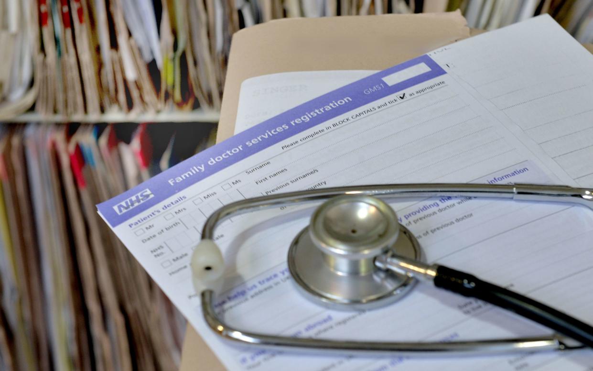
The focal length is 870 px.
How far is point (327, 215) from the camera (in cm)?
35.1
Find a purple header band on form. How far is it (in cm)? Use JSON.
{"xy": [260, 129], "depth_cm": 42.1}
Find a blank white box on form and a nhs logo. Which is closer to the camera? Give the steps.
Blank white box on form: pixel (406, 73), depth ≈ 44.2 cm
Nhs logo: pixel (133, 201), depth ≈ 38.8 cm
Comparison: 38.8 < 44.2
Answer: nhs logo
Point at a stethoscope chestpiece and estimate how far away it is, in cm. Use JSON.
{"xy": [351, 254], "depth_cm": 33.5}
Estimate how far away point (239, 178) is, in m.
0.395
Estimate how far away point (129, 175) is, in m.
0.572
